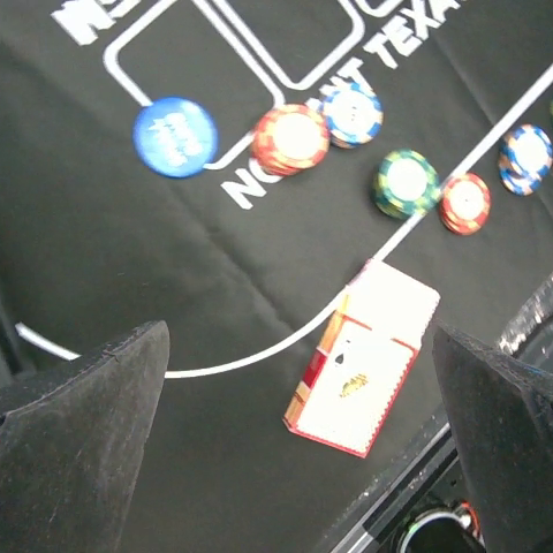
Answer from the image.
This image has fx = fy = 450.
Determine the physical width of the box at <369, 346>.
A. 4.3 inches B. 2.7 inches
B
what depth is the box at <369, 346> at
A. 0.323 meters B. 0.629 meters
A
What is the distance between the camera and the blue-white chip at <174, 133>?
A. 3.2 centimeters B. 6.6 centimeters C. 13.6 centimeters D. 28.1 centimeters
D
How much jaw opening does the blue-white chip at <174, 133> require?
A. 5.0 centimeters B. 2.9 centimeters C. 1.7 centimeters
A
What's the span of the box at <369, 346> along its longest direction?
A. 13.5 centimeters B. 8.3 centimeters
A
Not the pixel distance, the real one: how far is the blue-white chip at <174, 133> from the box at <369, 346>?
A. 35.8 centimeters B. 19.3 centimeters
B
